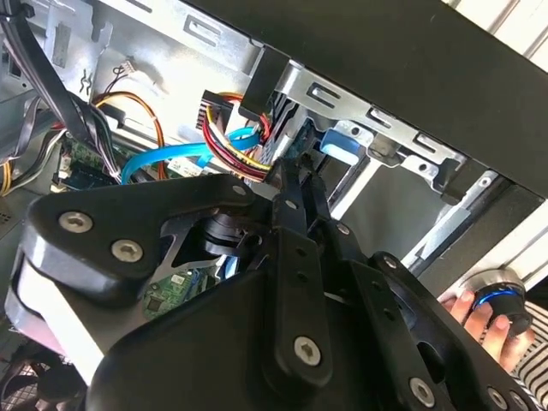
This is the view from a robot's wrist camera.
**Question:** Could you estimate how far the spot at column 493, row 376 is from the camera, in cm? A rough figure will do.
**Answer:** 8 centimeters

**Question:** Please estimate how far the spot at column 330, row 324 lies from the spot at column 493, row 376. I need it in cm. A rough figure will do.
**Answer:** 4 centimeters

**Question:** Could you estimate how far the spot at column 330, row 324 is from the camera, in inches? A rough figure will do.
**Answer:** 3 inches

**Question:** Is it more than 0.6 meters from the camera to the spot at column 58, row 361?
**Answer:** No

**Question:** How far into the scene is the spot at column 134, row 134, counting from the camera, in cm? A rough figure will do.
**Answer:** 30 centimeters

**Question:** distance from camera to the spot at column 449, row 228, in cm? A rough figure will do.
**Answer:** 15 centimeters

